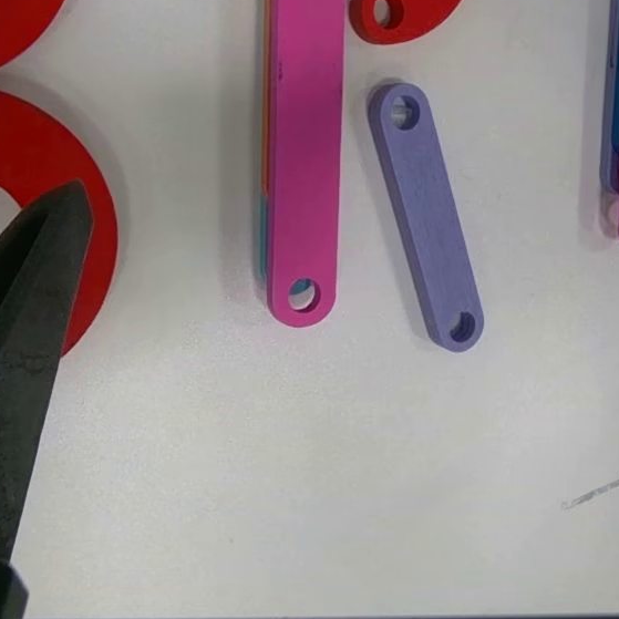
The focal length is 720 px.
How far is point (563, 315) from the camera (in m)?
0.257
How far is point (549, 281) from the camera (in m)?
0.252
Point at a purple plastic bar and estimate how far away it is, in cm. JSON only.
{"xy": [399, 111], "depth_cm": 21.3}
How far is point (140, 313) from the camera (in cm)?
18.8
